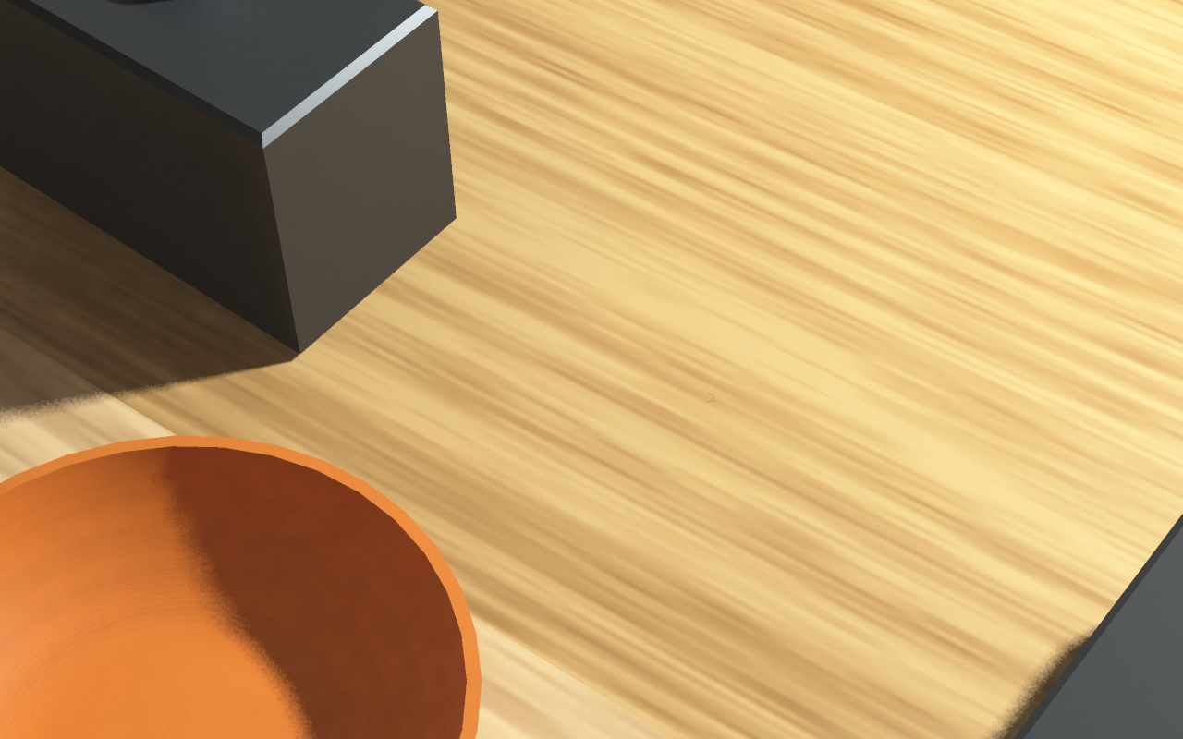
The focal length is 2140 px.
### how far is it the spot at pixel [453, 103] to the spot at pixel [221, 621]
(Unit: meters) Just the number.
0.178

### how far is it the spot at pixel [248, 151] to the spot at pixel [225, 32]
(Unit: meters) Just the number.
0.035

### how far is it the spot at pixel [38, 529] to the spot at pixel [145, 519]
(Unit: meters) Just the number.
0.023

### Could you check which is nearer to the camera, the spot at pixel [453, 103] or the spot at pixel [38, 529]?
spot at pixel [38, 529]

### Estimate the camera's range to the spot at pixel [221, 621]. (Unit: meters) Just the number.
0.470

